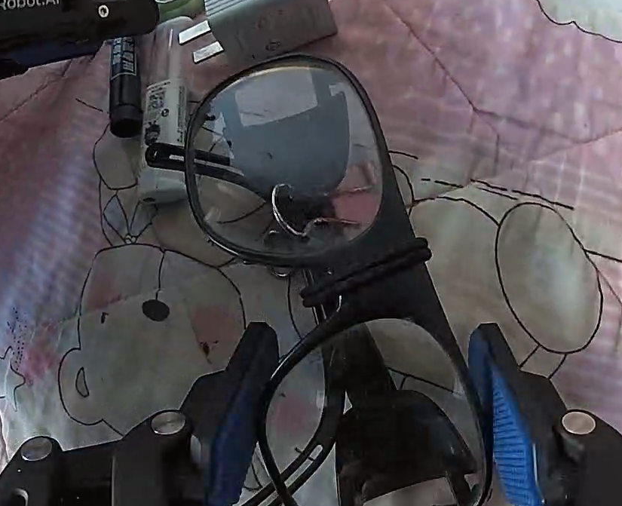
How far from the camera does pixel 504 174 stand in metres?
0.13

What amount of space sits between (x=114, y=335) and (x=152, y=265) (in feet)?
0.10

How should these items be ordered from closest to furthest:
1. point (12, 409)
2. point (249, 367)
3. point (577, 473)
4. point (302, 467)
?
point (577, 473), point (249, 367), point (302, 467), point (12, 409)

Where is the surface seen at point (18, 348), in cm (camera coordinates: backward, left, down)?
(-16.9, 12.7, 4.3)

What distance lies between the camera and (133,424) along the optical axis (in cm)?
14.6

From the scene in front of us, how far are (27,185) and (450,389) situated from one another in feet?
0.65

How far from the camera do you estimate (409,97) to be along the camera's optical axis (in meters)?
0.14

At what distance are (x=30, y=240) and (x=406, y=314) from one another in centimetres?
16.5

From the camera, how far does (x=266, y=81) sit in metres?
0.13

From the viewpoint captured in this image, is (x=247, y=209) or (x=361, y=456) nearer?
(x=361, y=456)

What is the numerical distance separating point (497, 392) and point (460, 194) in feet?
0.21

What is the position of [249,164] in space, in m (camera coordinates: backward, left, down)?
(-0.127, 0.017, -0.024)

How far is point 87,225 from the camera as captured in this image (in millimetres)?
171

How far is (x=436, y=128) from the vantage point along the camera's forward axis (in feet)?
0.46

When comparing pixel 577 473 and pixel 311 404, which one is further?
pixel 311 404

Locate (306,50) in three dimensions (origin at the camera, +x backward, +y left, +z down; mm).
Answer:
(-160, 3, -74)

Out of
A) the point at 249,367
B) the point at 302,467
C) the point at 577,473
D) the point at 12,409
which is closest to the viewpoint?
the point at 577,473

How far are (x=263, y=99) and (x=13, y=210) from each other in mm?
146

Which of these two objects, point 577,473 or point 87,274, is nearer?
point 577,473

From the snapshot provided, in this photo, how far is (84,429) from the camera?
5.94 inches

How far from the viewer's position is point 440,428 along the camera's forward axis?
0.364ft

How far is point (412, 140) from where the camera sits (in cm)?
14.1
